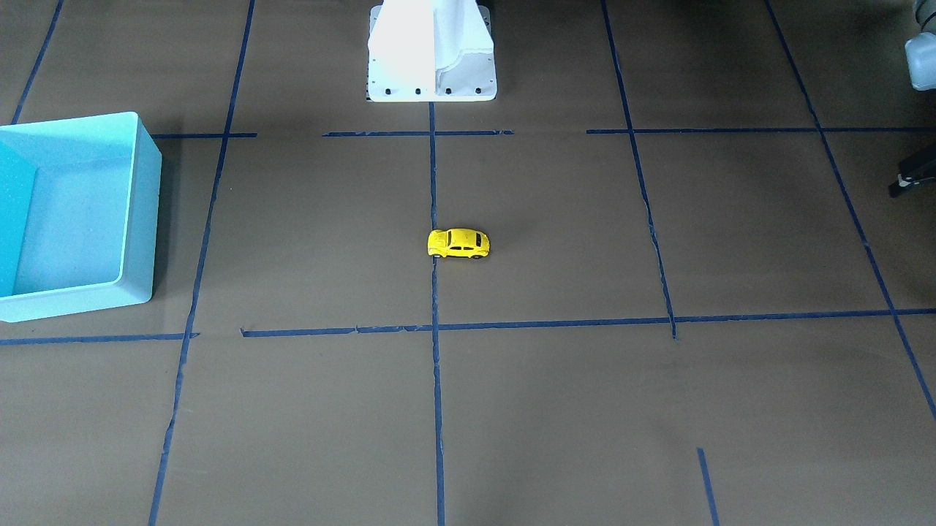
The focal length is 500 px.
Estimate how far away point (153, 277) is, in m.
0.840
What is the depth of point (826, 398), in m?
0.813
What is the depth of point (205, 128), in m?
0.973
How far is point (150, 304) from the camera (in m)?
0.828
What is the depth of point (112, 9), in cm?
109.0
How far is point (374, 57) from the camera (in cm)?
105.6
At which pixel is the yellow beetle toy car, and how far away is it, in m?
(473, 243), 0.867 m
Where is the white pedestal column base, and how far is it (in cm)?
(419, 50), 100.4 cm
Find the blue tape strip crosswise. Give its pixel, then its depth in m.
(847, 317), 0.876 m
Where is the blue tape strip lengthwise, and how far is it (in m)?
(439, 487), 0.735 m
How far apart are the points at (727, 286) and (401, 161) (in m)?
0.634
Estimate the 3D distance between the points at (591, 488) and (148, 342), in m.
0.726
